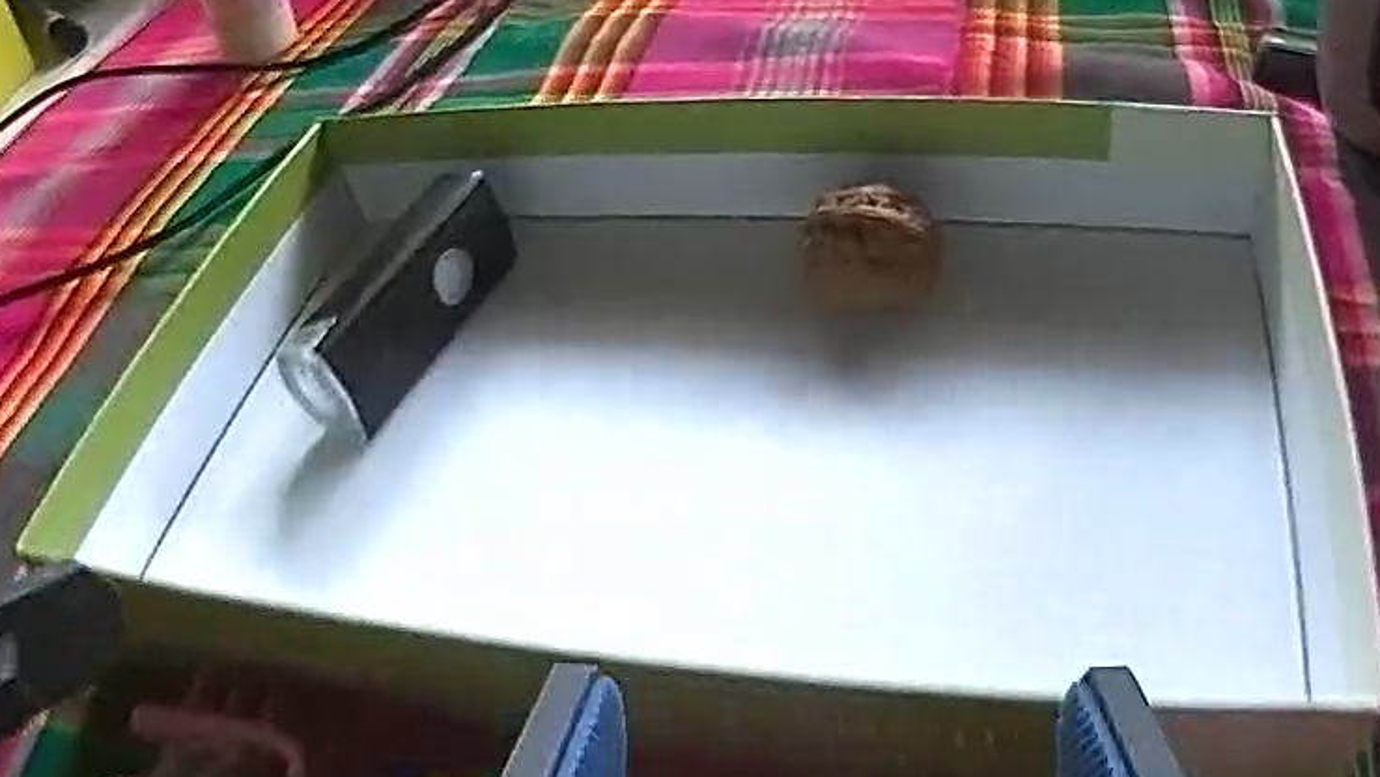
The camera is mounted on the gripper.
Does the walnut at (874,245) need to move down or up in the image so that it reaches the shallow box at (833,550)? Down.
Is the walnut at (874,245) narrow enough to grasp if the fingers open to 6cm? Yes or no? Yes.
